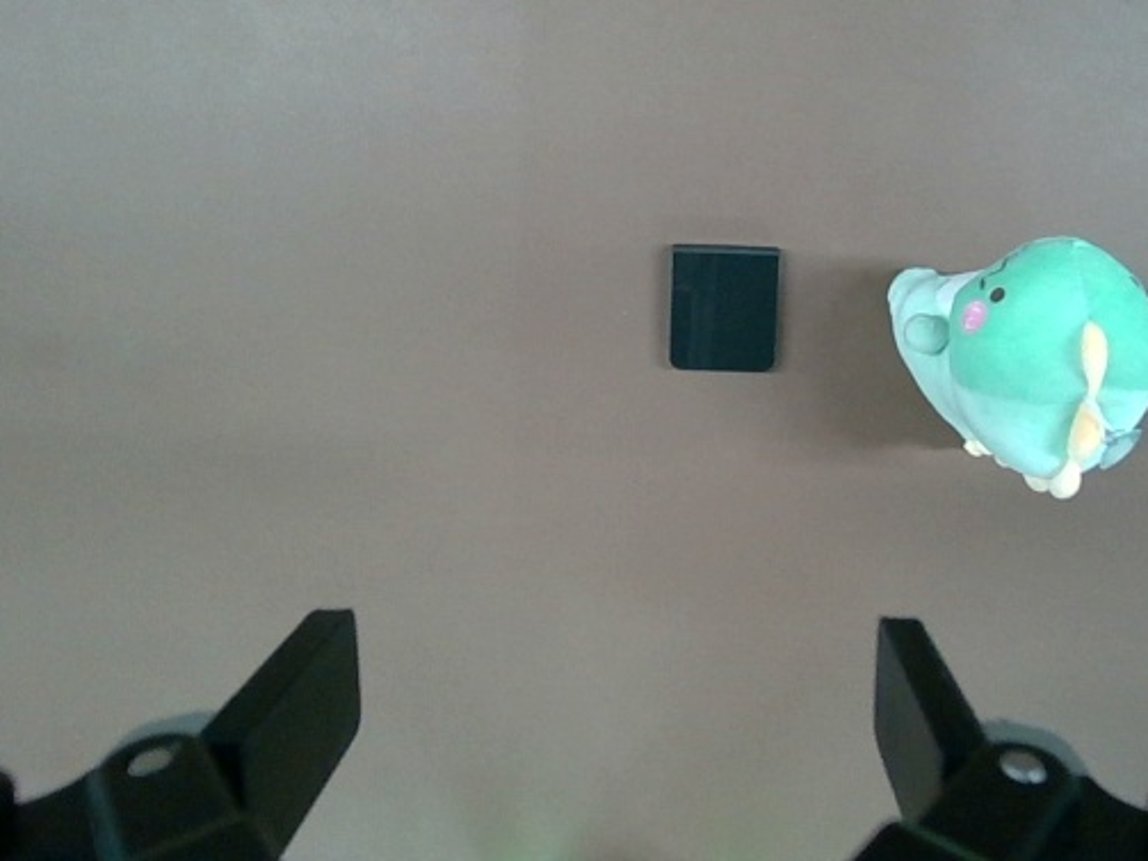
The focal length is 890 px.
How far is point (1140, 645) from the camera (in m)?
0.642
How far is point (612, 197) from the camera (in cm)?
59.1
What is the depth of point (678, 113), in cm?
58.1
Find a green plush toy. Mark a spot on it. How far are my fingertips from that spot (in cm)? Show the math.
Where the fingertips would meet: at (625, 638), depth ≈ 16.4 cm
Green plush toy: at (1035, 352), depth ≈ 42.8 cm
Forward = object depth - fingertip depth = 42.8 - 16.4 = 26.4 cm
Right of the fingertips ≈ 18.1 cm
Down from the fingertips ≈ -4.2 cm
Distance = sqrt(forward^2 + right^2 + down^2) = sqrt(26.4^2 + 18.1^2 + (-4.2)^2) = 32.3 cm
